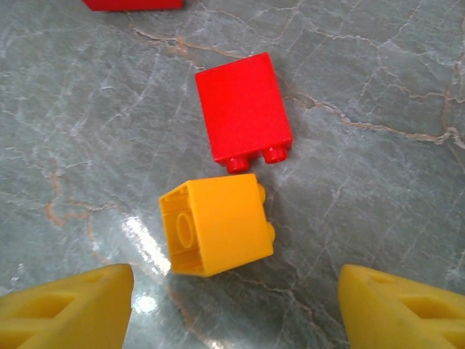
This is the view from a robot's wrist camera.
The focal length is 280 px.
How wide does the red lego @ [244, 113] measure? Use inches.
1.2
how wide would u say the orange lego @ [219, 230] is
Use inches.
1.6
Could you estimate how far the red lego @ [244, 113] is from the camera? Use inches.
4.4
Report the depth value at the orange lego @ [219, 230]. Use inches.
3.8
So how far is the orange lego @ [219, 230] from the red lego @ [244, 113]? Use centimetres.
4.6
